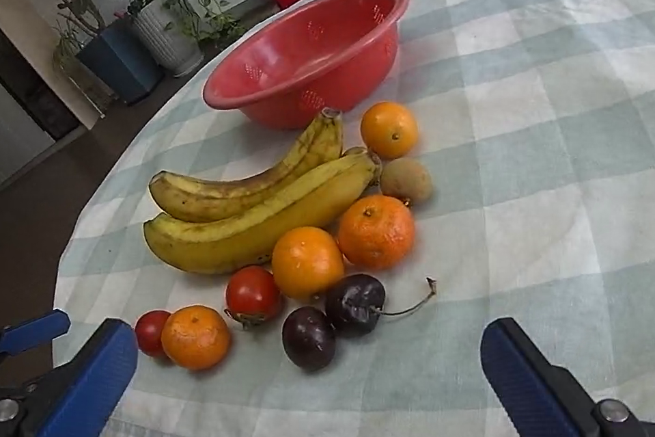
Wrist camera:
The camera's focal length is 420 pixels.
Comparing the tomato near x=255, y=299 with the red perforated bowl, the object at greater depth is the red perforated bowl.
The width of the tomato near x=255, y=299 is 29 mm.
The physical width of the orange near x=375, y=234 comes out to 39 mm.
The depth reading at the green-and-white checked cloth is 180 mm.
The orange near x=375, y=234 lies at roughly 199 mm from the camera.
